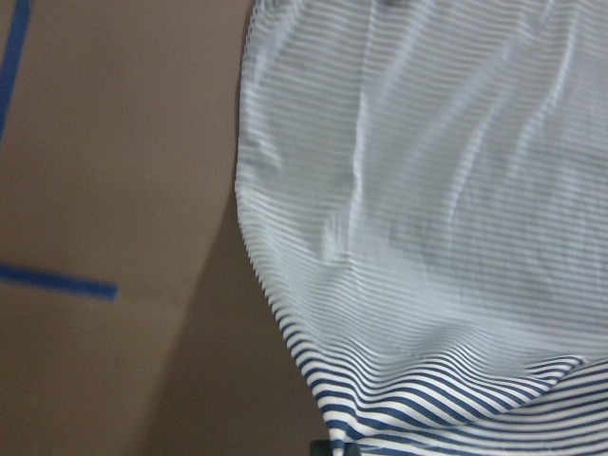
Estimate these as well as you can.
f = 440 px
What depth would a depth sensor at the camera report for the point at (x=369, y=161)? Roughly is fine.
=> ~32 cm.
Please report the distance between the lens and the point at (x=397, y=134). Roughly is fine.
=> ~32 cm.
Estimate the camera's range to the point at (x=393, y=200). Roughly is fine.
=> ~32 cm.
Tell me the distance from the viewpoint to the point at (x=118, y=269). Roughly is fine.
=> ~29 cm.
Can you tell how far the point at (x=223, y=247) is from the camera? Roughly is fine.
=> ~30 cm.
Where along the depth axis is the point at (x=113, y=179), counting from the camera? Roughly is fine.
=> ~29 cm.
